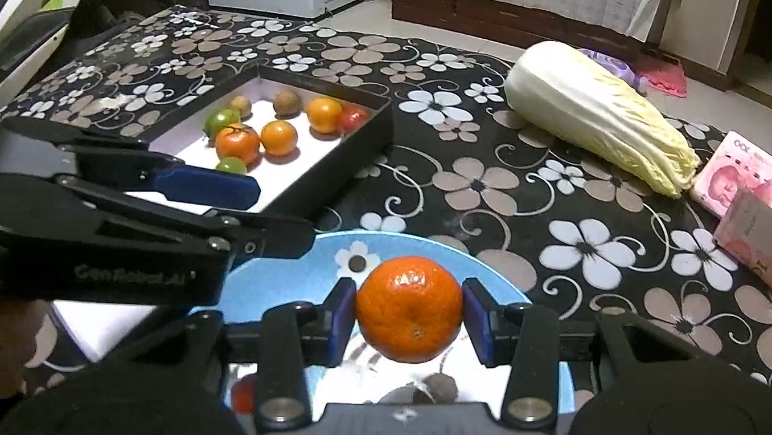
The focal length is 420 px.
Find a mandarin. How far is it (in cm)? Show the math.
Position in the image: (407, 303)
Edges: (409, 256), (409, 362)
Size in pixels = 362 - 256 = 106 px
Actual size ≈ 3.6 cm
Depth = focal length * actual size / size in pixels = 420 * 3.6 / 106 = 14.3 cm
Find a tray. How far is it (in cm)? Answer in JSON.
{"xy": [366, 377], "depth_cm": 21.2}
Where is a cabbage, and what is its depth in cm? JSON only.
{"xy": [553, 86], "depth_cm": 36.2}
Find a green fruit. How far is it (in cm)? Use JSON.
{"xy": [221, 117], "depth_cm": 36.8}
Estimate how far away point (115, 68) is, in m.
0.53
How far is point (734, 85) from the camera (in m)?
1.68
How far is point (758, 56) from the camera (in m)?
2.09
